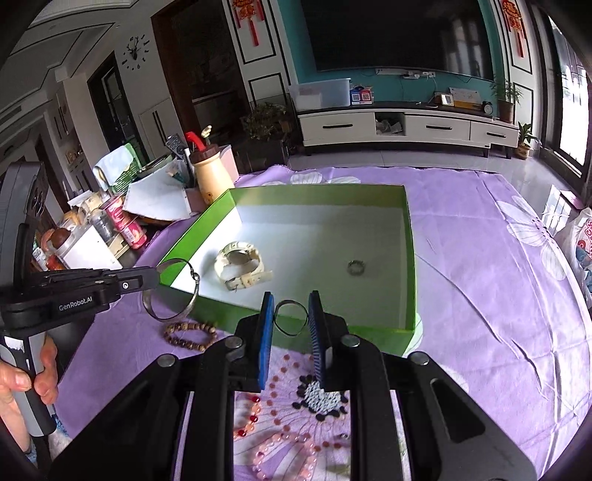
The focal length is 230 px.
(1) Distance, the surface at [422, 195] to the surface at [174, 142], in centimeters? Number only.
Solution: 60.4
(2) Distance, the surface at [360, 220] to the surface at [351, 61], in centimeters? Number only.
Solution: 183.9
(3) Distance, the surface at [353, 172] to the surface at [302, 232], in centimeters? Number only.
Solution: 22.4
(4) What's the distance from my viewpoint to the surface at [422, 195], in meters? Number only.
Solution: 0.363
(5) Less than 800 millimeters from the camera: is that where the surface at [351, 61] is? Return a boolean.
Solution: false
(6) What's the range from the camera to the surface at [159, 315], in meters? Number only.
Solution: 0.270
